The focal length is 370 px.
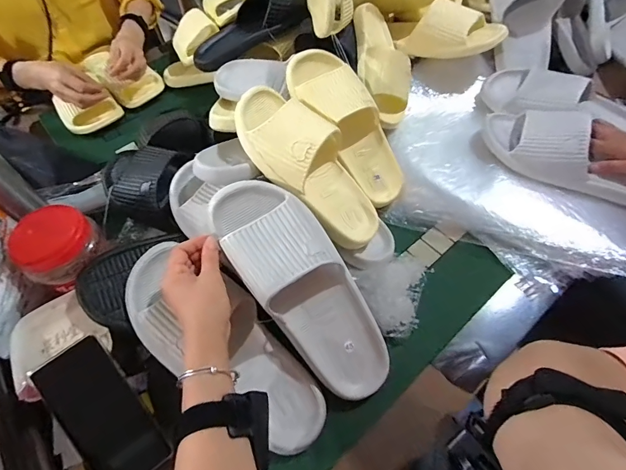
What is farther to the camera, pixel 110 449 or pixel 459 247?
pixel 459 247

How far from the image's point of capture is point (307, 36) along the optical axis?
0.59m

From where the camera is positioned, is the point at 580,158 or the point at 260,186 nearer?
the point at 260,186

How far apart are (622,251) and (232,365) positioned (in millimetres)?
515

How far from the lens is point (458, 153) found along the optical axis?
1.978ft

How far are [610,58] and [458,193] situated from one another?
495mm

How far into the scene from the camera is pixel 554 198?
0.55 m

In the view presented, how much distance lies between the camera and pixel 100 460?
1.380 ft

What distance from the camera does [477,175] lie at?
1.900 feet

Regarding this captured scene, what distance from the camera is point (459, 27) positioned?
0.64m

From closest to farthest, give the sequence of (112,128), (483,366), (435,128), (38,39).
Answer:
1. (483,366)
2. (435,128)
3. (112,128)
4. (38,39)

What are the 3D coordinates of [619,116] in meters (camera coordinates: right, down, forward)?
(0.512, -0.200, 0.620)

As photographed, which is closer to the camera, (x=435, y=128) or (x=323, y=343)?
(x=323, y=343)

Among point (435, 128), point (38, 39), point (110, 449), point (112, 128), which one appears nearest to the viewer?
point (110, 449)

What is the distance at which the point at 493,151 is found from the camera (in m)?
0.58

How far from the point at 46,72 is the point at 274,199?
1.833ft

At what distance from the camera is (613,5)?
0.75m

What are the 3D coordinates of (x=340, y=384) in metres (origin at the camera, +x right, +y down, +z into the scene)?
(0.030, 0.166, 0.438)

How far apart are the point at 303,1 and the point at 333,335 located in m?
0.61

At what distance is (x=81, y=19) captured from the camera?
844 mm

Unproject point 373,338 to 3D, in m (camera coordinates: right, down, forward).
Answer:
(0.070, 0.120, 0.452)

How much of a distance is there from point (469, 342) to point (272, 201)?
30.7 centimetres

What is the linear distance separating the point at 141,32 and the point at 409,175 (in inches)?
25.67
